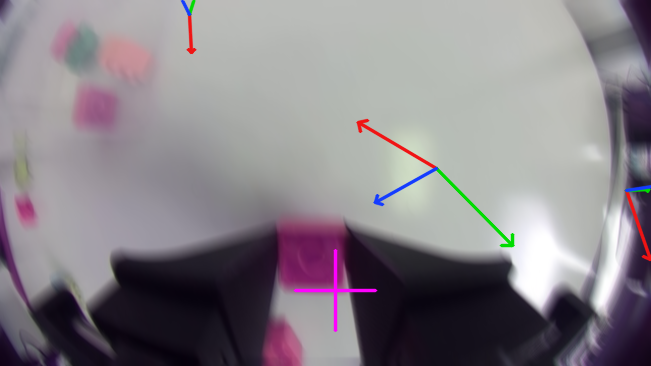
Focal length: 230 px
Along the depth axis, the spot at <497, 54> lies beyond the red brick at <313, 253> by 40 mm.
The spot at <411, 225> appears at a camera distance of 136 mm.
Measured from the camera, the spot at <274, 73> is 131 mm away.
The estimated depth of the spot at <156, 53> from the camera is 126 mm.
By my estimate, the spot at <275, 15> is 130 mm from the camera.
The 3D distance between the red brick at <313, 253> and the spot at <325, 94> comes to 89 mm.
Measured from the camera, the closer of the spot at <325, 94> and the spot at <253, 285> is the spot at <253, 285>.
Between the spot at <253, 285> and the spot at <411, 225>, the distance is 108 mm.
